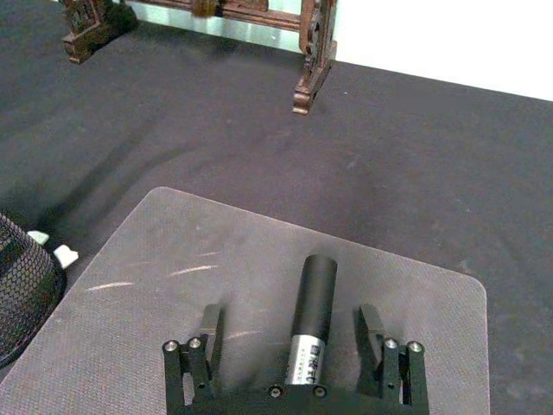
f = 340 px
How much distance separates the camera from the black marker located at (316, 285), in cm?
18.1cm
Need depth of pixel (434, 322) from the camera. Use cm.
18.6cm
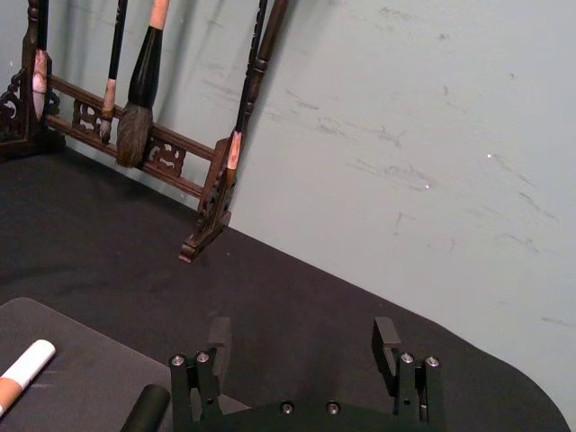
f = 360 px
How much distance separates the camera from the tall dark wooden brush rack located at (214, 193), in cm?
35.9cm
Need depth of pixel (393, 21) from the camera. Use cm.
32.3cm
